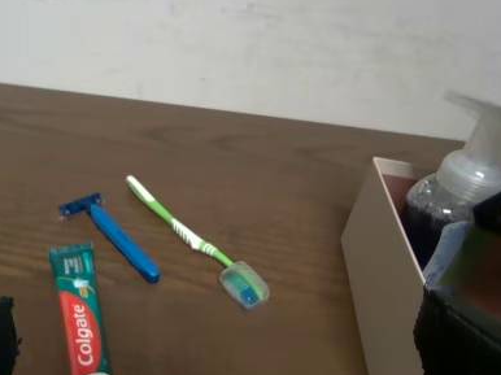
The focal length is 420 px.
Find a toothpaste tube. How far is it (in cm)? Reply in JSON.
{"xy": [70, 258], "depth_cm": 31.9}
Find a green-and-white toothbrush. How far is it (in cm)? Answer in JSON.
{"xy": [240, 280], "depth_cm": 32.0}
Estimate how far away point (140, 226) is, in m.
0.38
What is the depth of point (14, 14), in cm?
55.1
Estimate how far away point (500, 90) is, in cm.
62.0
